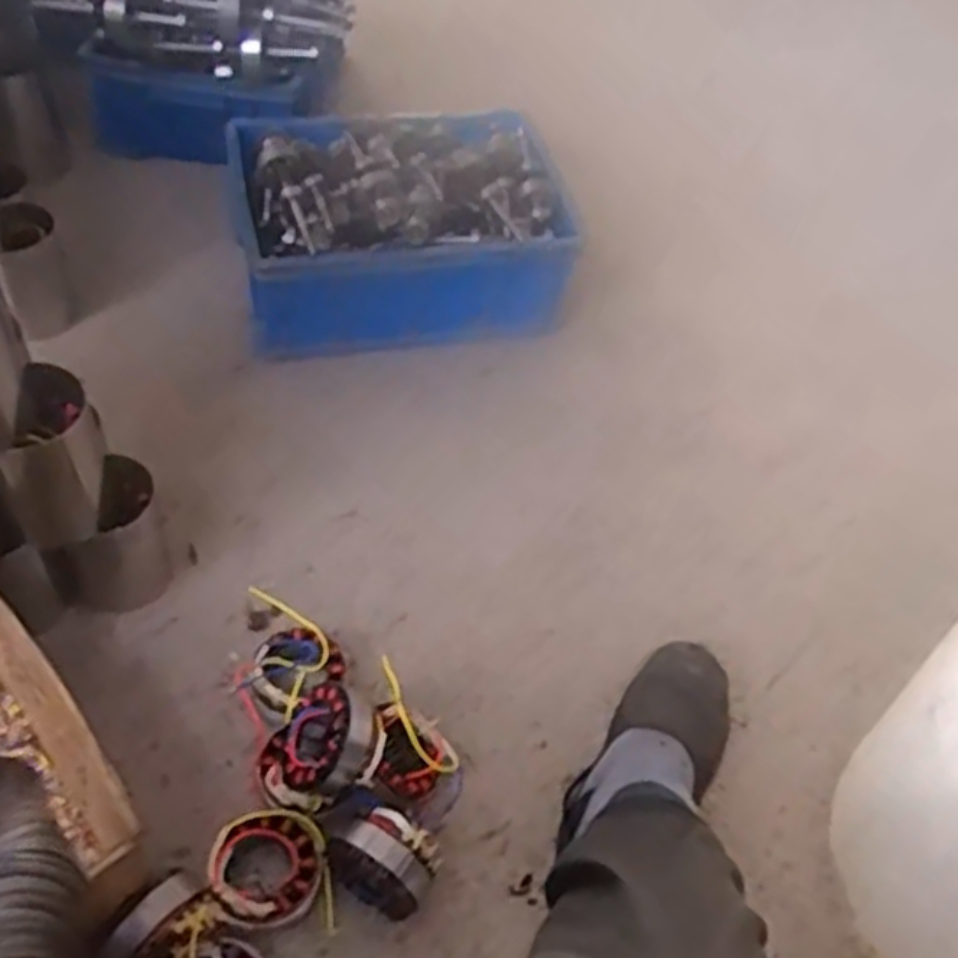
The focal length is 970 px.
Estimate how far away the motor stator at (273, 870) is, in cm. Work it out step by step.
Endpoints: (267, 809), (267, 930)
True size ≈ 9.8 cm
Size in pixels = 930 − 809 = 121 px
Distance = focal length × true size ÷ size in pixels = 970 × 9.8 ÷ 121 = 78.6 cm
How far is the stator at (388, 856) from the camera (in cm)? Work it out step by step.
Endpoints: (329, 828), (424, 897)
True size ≈ 9.5 cm
Size in pixels = √((424 − 329)² + (897 − 828)²) = 117 px
Distance = focal length × true size ÷ size in pixels = 970 × 9.5 ÷ 117 = 78.8 cm
